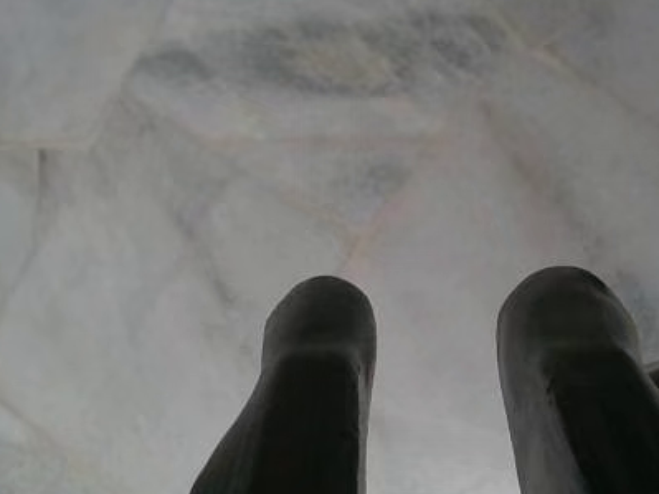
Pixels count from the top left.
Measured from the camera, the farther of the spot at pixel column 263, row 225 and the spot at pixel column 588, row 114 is the spot at pixel column 263, row 225.
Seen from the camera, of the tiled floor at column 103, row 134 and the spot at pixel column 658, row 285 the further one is the tiled floor at column 103, row 134.
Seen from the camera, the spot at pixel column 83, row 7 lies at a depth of 29 inches.
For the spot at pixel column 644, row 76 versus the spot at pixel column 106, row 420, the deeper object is the spot at pixel column 106, row 420.
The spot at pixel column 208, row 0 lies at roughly 27 inches from the camera.
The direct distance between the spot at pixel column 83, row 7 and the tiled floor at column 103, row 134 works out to 5 inches.
